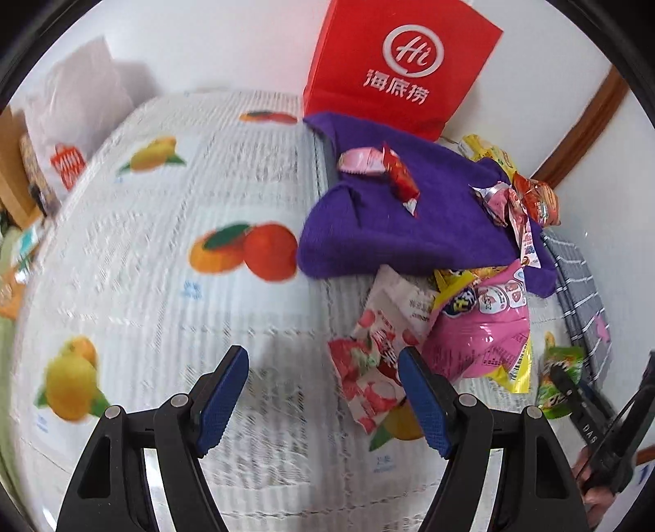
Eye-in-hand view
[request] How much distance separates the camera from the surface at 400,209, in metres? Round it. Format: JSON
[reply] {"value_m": 0.24}
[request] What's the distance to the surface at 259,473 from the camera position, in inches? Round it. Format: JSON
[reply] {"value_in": 4}
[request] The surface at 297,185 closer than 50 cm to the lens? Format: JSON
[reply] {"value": true}
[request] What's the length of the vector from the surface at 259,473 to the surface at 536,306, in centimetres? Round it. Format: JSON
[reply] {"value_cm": 36}
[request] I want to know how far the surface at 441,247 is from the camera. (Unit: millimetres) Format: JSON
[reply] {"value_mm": 185}
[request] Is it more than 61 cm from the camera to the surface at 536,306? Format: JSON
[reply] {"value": false}
